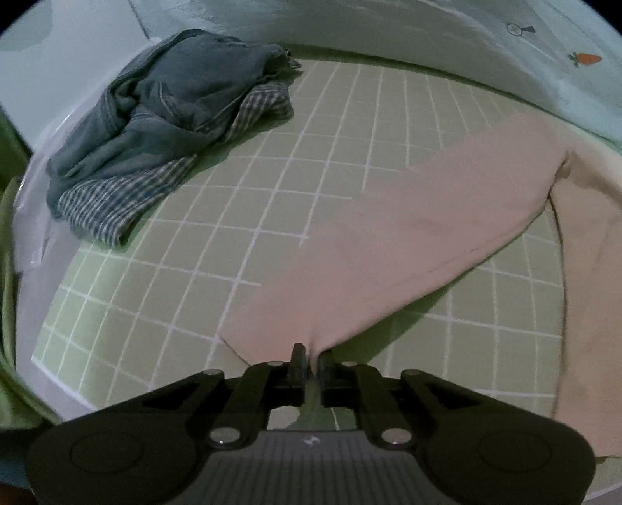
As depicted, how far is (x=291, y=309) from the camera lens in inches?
7.32

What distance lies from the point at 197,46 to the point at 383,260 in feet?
1.281

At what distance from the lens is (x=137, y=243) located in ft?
0.775

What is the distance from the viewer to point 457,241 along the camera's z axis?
20.5cm

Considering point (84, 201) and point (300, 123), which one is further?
point (300, 123)

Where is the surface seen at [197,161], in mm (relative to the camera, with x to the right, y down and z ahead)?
(-130, -135, 284)

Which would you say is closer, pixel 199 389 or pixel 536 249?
pixel 199 389

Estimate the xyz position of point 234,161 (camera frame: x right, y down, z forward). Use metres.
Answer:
(-0.082, -0.125, 0.276)

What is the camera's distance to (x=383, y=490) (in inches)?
1.67

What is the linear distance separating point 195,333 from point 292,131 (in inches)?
9.41

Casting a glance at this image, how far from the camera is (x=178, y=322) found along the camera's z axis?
7.70 inches

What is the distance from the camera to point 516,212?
0.219 metres

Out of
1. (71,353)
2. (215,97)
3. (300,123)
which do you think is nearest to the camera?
(71,353)

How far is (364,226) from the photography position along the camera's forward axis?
0.713 feet

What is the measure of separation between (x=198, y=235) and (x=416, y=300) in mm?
182

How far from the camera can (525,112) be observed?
1.056 feet

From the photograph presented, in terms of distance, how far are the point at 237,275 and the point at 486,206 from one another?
0.223 meters

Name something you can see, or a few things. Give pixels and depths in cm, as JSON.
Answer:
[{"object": "green grid mat", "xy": [194, 241], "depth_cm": 23.0}]
